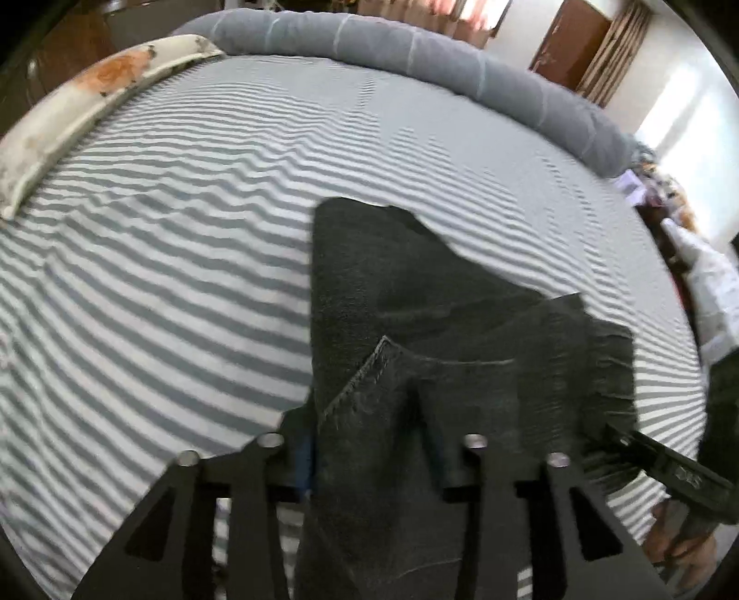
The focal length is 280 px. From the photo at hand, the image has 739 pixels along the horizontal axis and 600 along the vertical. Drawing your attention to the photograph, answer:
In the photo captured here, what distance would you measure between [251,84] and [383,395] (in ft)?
1.499

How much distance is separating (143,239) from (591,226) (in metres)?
0.547

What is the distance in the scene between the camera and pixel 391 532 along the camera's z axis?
3.36 inches

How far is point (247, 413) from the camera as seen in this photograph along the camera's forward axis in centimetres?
11.7

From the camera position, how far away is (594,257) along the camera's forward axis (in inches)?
11.15

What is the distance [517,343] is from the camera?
0.474 feet

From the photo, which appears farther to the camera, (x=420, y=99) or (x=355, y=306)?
(x=420, y=99)

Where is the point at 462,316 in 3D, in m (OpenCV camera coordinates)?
(0.048, 0.003, 0.141)

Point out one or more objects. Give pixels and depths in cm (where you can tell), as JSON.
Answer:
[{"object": "rolled grey blanket", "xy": [415, 50]}, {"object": "grey-and-white striped sheet", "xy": [161, 258], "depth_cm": 14.0}]

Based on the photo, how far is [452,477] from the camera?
2.53 inches

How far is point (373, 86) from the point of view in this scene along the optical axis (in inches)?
14.69

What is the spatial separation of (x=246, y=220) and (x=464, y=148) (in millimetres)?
293

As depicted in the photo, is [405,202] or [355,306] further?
[405,202]

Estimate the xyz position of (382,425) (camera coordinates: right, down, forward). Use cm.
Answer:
(0.5, 4.5, 10.4)

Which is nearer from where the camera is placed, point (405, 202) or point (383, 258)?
point (383, 258)

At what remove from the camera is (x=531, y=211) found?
0.909 feet

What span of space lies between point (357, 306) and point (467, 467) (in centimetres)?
7.7

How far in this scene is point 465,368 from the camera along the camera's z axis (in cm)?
13.1
